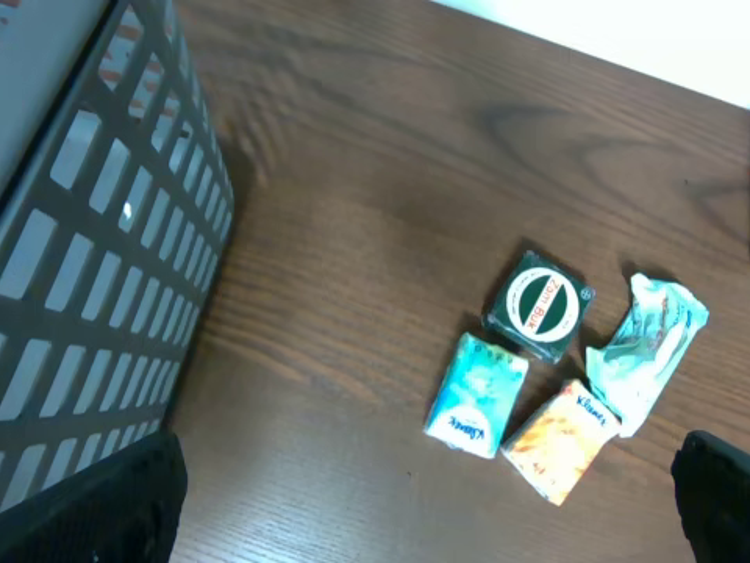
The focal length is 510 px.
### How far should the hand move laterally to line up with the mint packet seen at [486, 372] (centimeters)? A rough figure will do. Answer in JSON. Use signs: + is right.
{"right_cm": 4}

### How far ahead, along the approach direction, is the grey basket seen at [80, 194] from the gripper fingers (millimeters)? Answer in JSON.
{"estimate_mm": 87}

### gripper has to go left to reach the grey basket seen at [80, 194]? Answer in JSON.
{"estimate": true}

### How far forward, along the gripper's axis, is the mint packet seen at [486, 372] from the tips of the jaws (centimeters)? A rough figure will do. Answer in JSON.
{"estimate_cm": 22}

